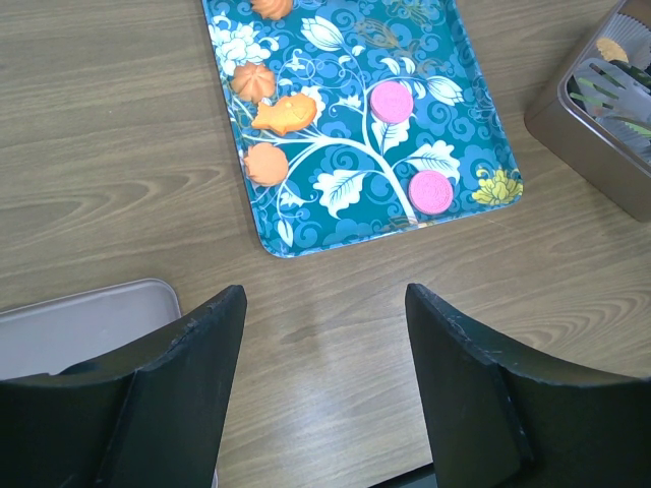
[INFO] required jaw opening for the pink cookie at (392, 101) (metres): 0.04
[INFO] line length the tray at (331, 51) to the pink cookie at (392, 101) (metres): 0.08
